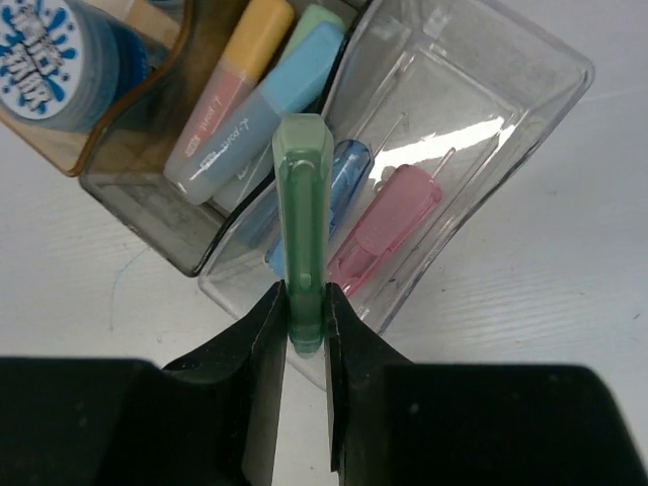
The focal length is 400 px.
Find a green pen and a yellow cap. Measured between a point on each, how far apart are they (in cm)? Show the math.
Green pen: pixel (302, 141), depth ≈ 8.6 cm
Yellow cap: pixel (266, 19), depth ≈ 20.3 cm
Difference across the image ≈ 9.8 cm
Depth difference = 20.3 - 8.6 = 11.7 cm
Straight-line distance = √(difference across the image² + depth difference²) = √(9.8² + 11.7²) = 15.3 cm
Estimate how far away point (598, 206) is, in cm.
19.4
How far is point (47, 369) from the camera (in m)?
0.034
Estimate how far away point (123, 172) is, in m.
0.210
